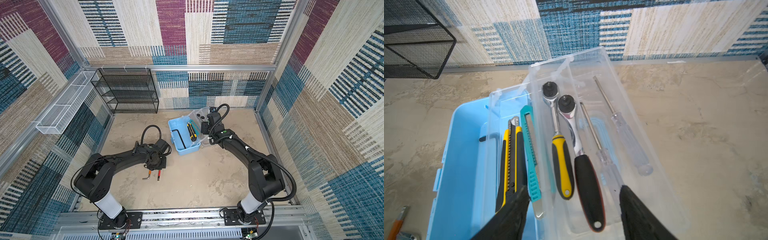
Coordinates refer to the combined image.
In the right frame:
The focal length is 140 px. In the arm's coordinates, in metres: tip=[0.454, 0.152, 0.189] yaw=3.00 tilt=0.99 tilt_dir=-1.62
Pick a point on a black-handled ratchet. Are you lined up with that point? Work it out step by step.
Black-handled ratchet: at (588, 187)
Where the gripper would land, going straight down: (579, 196)
Error right in the picture ≈ 0.010 m
Error up in the picture ≈ 0.007 m
Picture right, in the arm's axes = (cos(yaw), sin(yaw)) = (cos(3.00), sin(3.00)) = (-0.990, 0.141)
Picture up, in the arm's axes = (-sin(yaw), cos(yaw)) = (-0.141, -0.990)
Move = error right * picture right + error up * picture up = 0.010 * (-0.990, 0.141) + 0.007 * (-0.141, -0.990) = (-0.011, -0.006) m
Goal = tip + move = (0.454, 0.152) + (-0.011, -0.006) = (0.443, 0.146) m
Length of the move = sqrt((-0.011)^2 + (-0.006)^2) = 0.013 m
Lined up (within 0.02 m)? 0.013 < 0.02, so yes
